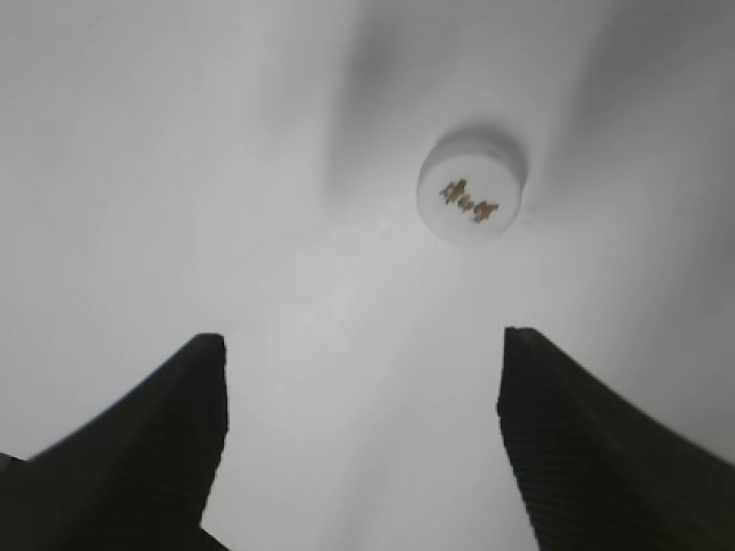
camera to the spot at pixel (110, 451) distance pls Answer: 7.6 cm
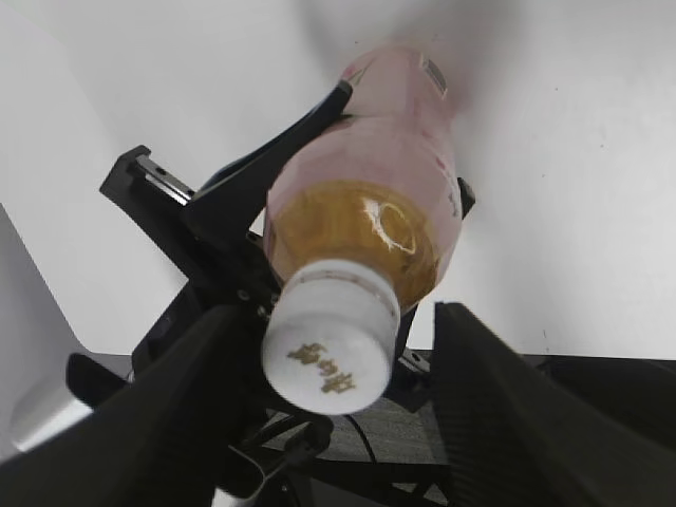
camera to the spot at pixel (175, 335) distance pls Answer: 22.0 cm
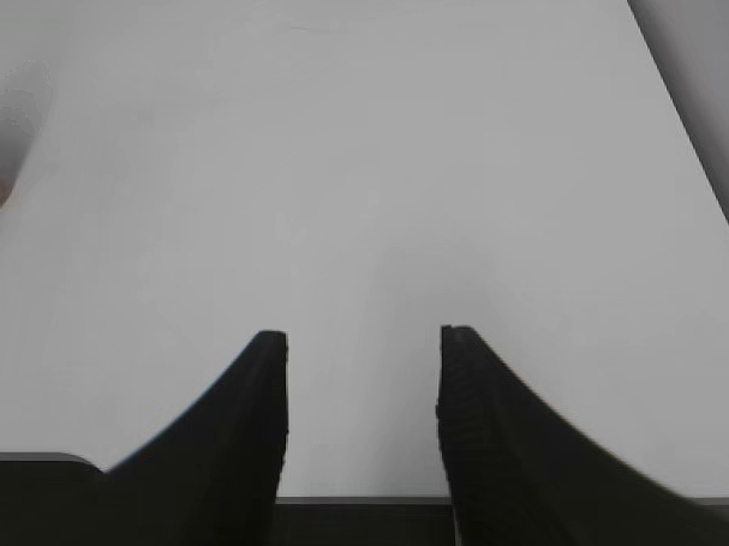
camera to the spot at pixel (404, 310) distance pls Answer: 40.0 cm
